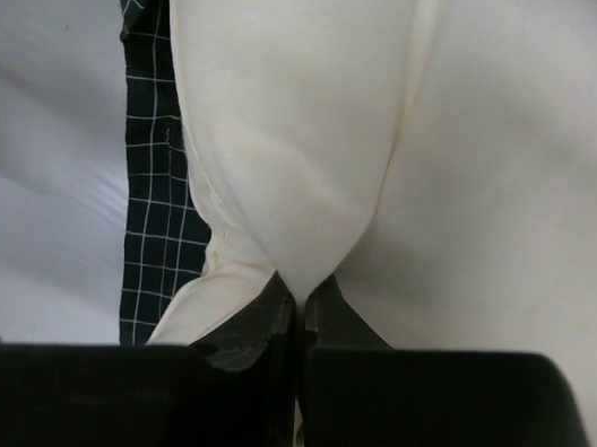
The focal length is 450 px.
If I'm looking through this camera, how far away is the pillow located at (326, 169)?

151 mm

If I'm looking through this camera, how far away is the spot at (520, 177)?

172 mm

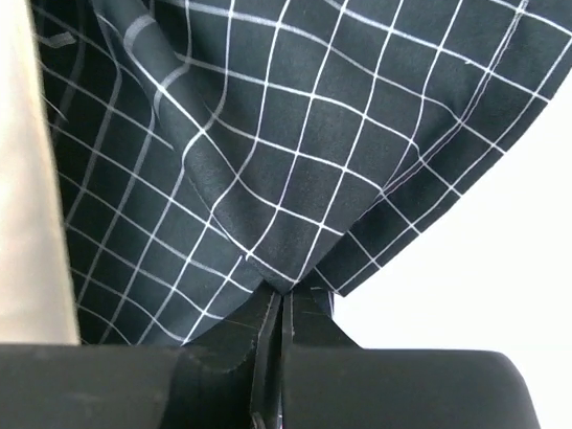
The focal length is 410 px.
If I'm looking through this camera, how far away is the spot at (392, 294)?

162 mm

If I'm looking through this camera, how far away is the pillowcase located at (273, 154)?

136 mm

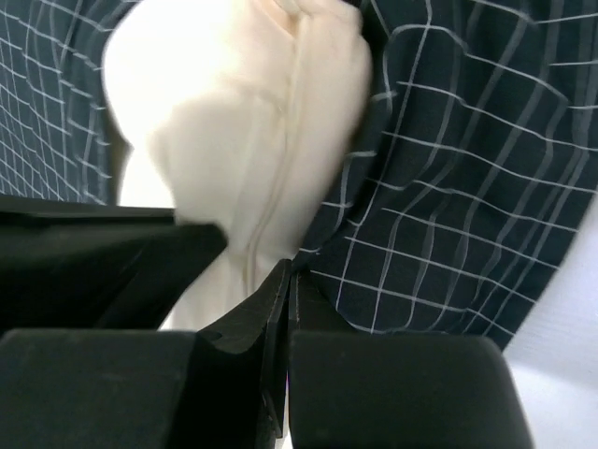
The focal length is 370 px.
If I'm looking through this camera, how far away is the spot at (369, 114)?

124 mm

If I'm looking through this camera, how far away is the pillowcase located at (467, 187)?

153 mm

